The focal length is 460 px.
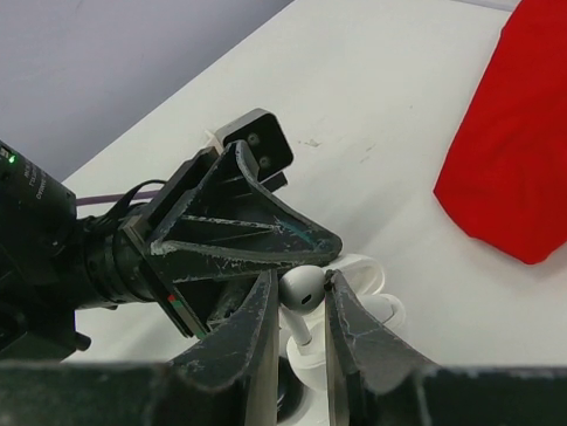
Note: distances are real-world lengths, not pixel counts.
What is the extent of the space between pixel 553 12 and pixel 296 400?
1.286 ft

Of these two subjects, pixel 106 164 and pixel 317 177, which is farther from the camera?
pixel 106 164

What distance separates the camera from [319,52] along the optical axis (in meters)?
0.591

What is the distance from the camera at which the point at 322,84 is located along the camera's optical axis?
0.545 m

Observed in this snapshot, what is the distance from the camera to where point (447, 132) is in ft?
1.401

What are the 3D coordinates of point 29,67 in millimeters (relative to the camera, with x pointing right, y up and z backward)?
(-318, 182, -594)

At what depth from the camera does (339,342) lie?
0.087 m

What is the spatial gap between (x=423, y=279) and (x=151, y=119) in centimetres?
44.9

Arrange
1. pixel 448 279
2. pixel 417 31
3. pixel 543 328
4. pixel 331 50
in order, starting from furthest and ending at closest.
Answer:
pixel 331 50, pixel 417 31, pixel 448 279, pixel 543 328

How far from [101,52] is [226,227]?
1.731ft

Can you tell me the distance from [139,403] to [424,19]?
1.968ft

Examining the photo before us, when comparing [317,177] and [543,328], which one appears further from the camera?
[317,177]

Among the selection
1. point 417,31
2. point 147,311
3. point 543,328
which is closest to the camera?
point 543,328

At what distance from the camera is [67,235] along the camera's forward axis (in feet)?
0.853

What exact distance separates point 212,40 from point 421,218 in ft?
1.593

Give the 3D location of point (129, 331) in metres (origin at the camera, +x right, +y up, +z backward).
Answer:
(-0.141, -0.109, -0.423)

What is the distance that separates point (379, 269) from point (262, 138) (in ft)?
0.511

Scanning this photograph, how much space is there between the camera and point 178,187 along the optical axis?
0.243 metres

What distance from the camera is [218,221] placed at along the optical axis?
0.210 meters

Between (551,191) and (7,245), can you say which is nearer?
(7,245)

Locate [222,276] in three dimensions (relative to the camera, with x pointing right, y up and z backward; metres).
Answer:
(-0.026, -0.027, -0.195)

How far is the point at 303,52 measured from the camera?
0.605 meters

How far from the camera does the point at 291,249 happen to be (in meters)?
0.186
